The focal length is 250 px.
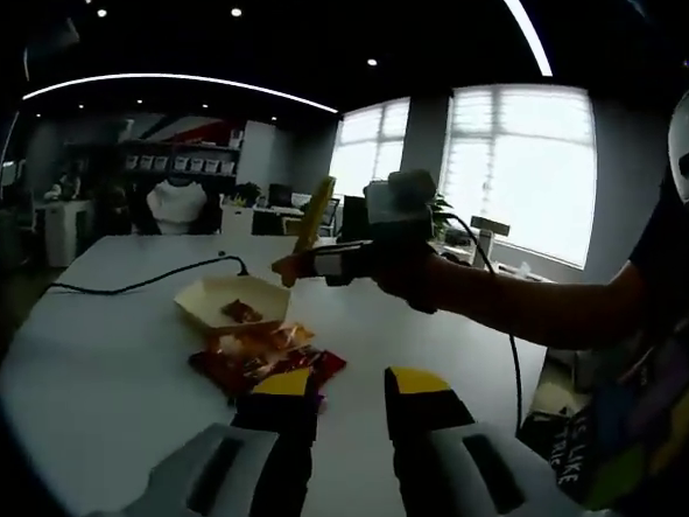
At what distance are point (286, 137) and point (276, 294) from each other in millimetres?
5200

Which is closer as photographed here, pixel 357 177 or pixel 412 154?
pixel 412 154

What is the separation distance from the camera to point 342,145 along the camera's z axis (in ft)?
12.908

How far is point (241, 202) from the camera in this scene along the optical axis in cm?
285.3

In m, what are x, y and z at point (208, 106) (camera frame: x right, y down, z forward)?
(-2.757, -3.021, 3.647)

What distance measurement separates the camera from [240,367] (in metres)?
0.256

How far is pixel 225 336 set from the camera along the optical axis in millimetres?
289

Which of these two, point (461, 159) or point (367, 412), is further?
point (461, 159)

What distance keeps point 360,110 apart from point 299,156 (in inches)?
77.59

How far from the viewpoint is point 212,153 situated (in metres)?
3.985

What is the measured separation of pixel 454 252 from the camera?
104.0 centimetres

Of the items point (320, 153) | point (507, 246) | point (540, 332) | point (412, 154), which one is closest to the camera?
point (540, 332)

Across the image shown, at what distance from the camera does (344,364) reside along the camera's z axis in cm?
31.1

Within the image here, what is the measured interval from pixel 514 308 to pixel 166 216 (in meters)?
1.228

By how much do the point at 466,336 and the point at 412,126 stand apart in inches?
118.00

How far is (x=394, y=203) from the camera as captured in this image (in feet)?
0.756

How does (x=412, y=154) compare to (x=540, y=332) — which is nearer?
(x=540, y=332)

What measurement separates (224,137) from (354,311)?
5.045 m

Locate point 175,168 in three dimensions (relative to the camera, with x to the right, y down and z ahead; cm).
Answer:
(-318.5, -168.0, 357.1)

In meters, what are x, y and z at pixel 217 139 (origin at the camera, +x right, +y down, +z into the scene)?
(-2.564, -2.375, 4.020)

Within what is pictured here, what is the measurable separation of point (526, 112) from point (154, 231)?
3.096m

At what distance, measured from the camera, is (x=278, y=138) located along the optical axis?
4670 millimetres

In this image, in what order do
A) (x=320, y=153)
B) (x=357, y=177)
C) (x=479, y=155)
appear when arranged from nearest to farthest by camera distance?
(x=479, y=155) → (x=357, y=177) → (x=320, y=153)
